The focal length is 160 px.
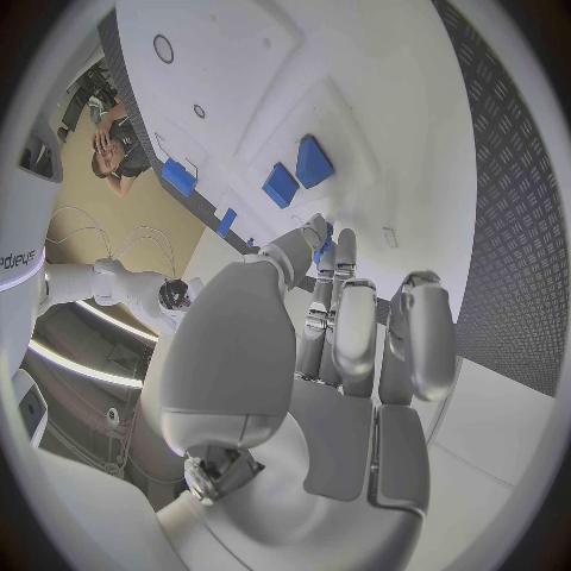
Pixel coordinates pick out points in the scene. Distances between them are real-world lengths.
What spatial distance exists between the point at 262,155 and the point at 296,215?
0.223 ft

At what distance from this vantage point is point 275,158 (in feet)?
0.346

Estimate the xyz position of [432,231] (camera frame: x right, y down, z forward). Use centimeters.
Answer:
(9.5, -3.0, 8.0)

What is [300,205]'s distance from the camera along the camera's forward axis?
13.3cm

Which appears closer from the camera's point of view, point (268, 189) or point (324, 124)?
point (324, 124)

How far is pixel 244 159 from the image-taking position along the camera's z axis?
0.421 feet

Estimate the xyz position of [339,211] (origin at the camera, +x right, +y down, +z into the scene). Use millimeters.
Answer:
(41, -50, 123)

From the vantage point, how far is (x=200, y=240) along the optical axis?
170.2 cm

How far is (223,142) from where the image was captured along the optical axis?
0.117 metres

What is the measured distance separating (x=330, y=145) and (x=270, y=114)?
0.040 m

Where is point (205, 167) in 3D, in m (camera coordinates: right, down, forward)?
(-0.106, -0.122, 0.168)

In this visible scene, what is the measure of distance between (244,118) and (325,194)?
0.234 feet

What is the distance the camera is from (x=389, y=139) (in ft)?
0.187

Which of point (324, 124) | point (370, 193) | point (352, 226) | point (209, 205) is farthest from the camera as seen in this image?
point (209, 205)

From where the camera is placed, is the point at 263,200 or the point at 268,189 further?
the point at 263,200

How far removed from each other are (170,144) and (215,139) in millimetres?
76

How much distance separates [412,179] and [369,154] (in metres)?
0.026

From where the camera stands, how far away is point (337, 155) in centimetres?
7.8

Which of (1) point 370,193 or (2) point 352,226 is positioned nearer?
(1) point 370,193

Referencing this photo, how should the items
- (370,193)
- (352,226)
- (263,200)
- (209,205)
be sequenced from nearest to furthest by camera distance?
1. (370,193)
2. (352,226)
3. (263,200)
4. (209,205)

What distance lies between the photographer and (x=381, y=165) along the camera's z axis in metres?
0.071

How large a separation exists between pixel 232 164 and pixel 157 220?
5.250 feet

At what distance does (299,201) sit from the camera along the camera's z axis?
0.426 feet
